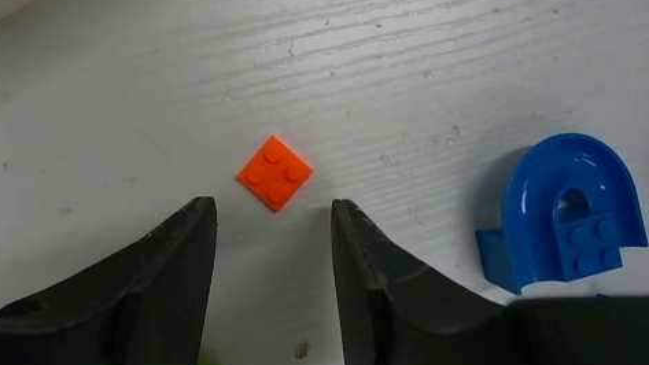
Please work out how wide the orange lego at pixel (275, 174) is. -> 15 mm
